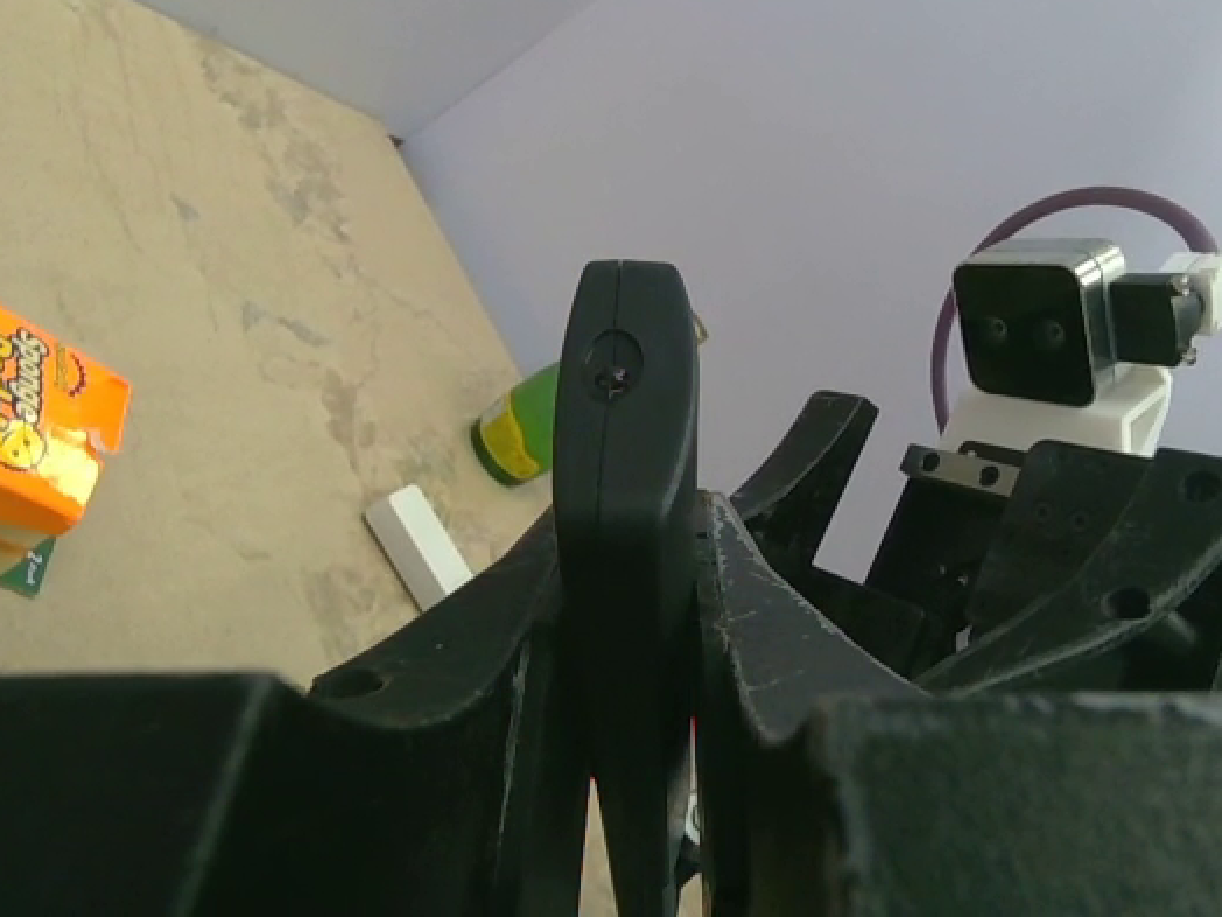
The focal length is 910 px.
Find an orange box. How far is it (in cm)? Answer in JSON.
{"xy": [33, 414], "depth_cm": 29.1}
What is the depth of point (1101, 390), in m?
0.243
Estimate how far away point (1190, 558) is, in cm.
17.3
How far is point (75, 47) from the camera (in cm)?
50.6
